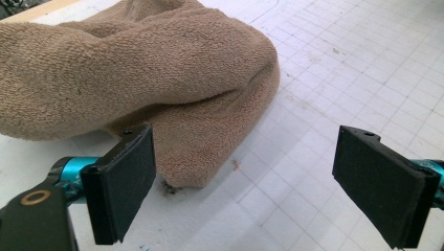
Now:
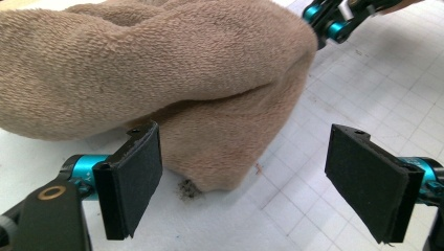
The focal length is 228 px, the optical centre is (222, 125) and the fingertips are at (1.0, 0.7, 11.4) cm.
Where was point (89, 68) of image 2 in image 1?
[68, 72]
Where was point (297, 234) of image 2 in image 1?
[271, 224]
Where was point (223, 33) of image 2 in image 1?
[191, 44]
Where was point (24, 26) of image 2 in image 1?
[12, 36]
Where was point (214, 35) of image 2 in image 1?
[182, 45]
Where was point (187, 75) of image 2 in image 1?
[158, 80]
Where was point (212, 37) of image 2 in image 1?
[180, 47]
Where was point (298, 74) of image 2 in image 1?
[263, 82]
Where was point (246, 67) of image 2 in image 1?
[212, 73]
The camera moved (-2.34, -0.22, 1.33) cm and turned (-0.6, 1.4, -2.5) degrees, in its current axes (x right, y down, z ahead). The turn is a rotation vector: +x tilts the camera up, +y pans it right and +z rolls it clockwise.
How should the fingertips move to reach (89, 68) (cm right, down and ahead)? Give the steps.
In image 1: (68, 72)
Lens distortion: small
Corrected for the turn = (68, 72) rotated by (0.6, -1.4, 2.5) degrees = (62, 62)
Shift in x = 62 − 89 = -27 px
Pixels from centre = 62 − 222 = -160 px
Depth = (focal length × move right − pixels from centre × move ahead) / shift = (228 × (-2.34) − (-160) × 1.33) / (-27) = (-533.52 − (-212.8)) / (-27) = -320.72 / (-27) = 11.9 cm
Right of the camera = (x − centre x) × depth / focal length = (89 − 222) × 11.9 / 228 = -6.9 cm
Down from the camera = (y − centre y) × depth / focal length = (68 − 125) × 11.9 / 228 = -3.0 cm
Offset = (right, down, depth) − fingertips = (-6.9, -3.0, 11.9) − (1.0, 0.7, 11.4) = (-7.9, -3.7, 0.5) cm
Would closing now pinch that exact spot? no
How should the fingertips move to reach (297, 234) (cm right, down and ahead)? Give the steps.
In image 1: (271, 224)
Lens distortion: small
Corrected for the turn = (271, 224) rotated by (0.6, -1.4, 2.5) degrees = (261, 223)
Shift in x = 261 − 297 = -36 px
Pixels from centre = 261 − 222 = 39 px
Depth = (focal length × move right − pixels from centre × move ahead) / shift = (228 × (-2.34) − 39 × 1.33) / (-36) = (-533.52 − 51.87) / (-36) = -585.39 / (-36) = 16.3 cm
Right of the camera ≈ 5.5 cm
Down from the camera ≈ 7.9 cm
Offset = (right, down, depth) − fingertips = (5.5, 7.9, 16.3) − (1.0, 0.7, 11.4) = (4.5, 7.2, 4.9) cm
Would closing now pinch that exact spot? no
